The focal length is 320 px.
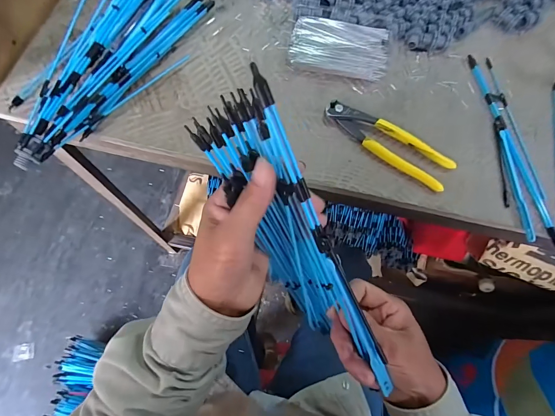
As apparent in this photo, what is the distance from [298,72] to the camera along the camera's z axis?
0.423 metres

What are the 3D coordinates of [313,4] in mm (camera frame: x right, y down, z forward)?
(50, -280, 442)

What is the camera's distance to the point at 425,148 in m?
0.378

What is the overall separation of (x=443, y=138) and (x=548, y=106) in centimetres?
15.7

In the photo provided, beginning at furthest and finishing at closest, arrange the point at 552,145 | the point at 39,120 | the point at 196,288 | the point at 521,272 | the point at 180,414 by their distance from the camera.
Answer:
the point at 521,272 > the point at 552,145 > the point at 39,120 > the point at 180,414 > the point at 196,288

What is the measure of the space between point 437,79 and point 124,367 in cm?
48.6

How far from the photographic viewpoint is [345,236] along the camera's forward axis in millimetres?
794

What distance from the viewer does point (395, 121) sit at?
1.323 ft

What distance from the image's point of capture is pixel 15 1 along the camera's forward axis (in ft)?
1.258

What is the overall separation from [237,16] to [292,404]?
1.773ft

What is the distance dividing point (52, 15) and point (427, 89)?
513 millimetres

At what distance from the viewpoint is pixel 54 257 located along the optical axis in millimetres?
1043

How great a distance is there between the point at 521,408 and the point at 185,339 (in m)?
0.682

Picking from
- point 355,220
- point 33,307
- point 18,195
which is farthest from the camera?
point 18,195

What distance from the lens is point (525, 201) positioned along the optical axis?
0.367 meters

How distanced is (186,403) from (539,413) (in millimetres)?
640

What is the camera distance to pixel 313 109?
405mm

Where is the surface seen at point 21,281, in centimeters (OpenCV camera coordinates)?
(-82.0, 23.8, 100.2)

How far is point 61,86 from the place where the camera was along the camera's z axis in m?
0.334

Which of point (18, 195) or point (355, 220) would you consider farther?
point (18, 195)

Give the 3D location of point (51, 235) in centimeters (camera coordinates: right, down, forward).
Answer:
(-76.4, 9.4, 106.3)

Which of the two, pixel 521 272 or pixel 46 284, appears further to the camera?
pixel 46 284

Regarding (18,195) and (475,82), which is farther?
(18,195)
